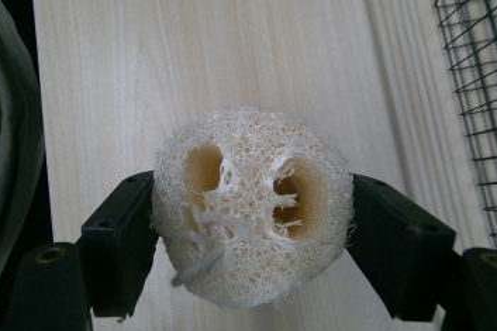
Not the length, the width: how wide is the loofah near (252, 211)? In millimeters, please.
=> 56 mm
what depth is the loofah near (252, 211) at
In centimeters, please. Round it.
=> 8 cm
